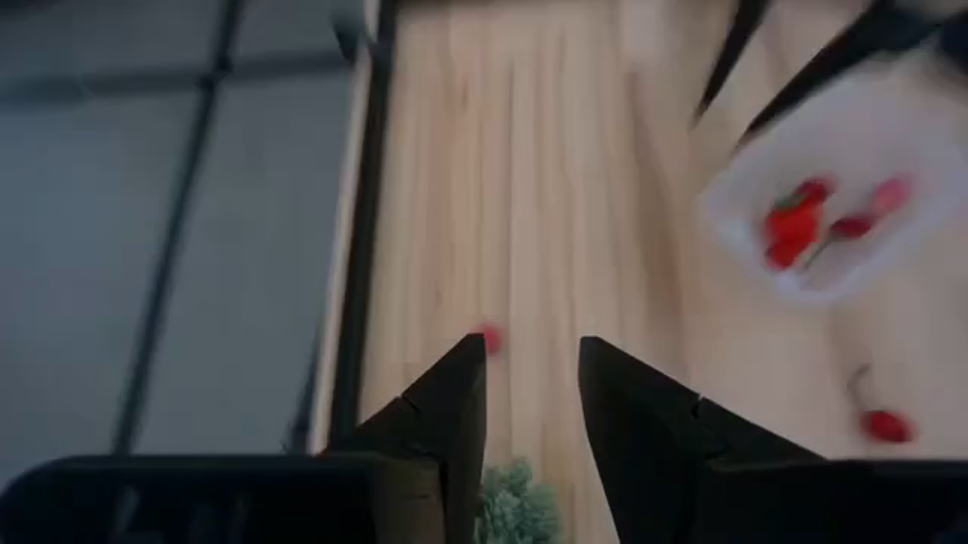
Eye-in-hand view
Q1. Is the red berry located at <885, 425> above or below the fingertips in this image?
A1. In the image, the red berry located at <885, 425> is below the fingertips.

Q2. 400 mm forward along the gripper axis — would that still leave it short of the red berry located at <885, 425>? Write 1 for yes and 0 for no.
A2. 0

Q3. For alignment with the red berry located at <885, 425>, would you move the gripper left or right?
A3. Measured against the claw, the red berry located at <885, 425> lies right.

